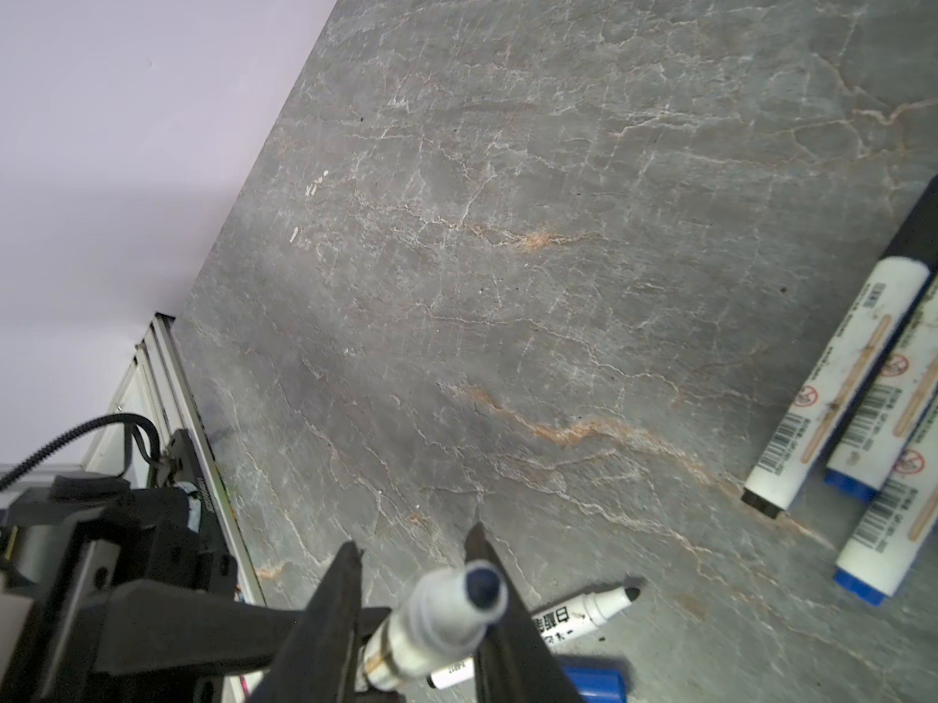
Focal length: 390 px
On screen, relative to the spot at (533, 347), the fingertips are lower.
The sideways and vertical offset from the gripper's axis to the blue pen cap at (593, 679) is 81 millimeters to the right and 119 millimeters down.
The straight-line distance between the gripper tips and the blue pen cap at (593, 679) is 147 millimeters.
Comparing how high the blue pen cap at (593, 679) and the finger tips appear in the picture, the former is lower.
